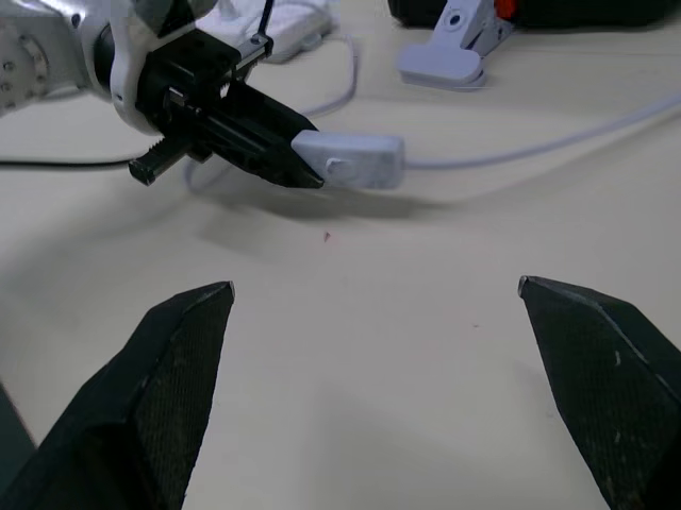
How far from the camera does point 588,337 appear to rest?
0.075m

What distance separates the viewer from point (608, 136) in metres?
0.242

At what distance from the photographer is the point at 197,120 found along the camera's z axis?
8.54 inches

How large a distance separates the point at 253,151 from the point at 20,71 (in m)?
0.128

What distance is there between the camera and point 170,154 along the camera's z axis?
0.217m

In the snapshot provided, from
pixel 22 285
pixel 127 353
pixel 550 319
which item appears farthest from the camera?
pixel 22 285

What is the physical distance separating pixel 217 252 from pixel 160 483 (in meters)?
0.199

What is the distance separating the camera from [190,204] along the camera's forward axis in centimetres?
29.2

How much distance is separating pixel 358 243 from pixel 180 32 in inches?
5.64

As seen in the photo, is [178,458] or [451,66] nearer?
[178,458]

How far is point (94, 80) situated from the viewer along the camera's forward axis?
0.229m

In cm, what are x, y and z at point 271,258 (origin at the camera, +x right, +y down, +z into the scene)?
(-3.6, 0.2, 23.9)

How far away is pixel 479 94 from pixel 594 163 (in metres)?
0.109

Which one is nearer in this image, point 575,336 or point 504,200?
point 575,336

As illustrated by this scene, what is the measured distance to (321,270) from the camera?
0.224 meters

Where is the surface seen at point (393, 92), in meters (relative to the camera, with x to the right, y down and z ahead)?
(0.047, -0.131, 0.337)

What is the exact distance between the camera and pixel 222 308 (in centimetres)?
9.6

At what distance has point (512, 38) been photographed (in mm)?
352

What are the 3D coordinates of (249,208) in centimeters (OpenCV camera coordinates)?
(-5.6, -3.0, 27.4)

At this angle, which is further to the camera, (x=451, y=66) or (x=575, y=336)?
(x=451, y=66)

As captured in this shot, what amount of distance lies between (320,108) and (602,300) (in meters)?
0.294

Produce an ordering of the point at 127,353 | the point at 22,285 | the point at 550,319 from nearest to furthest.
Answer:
1. the point at 127,353
2. the point at 550,319
3. the point at 22,285

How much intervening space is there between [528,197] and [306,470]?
173 mm
